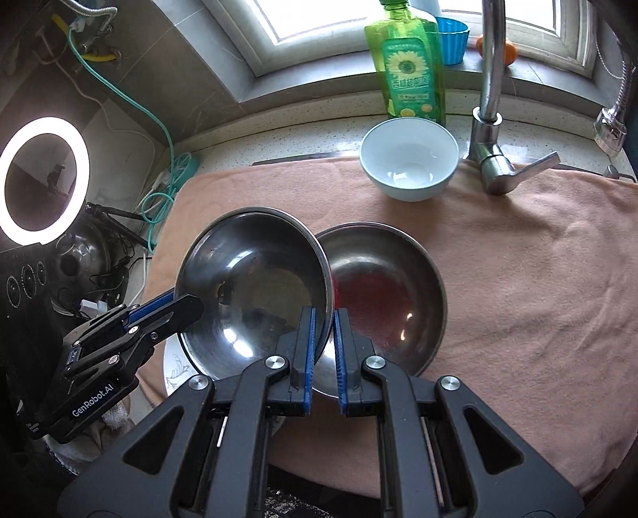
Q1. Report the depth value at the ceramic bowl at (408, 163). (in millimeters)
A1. Depth: 266mm.

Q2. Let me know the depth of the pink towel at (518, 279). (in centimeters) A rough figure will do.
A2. Roughly 20cm.

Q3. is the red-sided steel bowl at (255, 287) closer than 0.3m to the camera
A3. yes

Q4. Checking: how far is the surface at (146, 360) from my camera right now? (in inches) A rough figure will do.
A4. Roughly 4in from the viewpoint.

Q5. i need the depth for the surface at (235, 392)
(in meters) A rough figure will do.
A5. Its depth is about 0.06m.

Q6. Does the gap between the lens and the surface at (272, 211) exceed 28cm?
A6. no

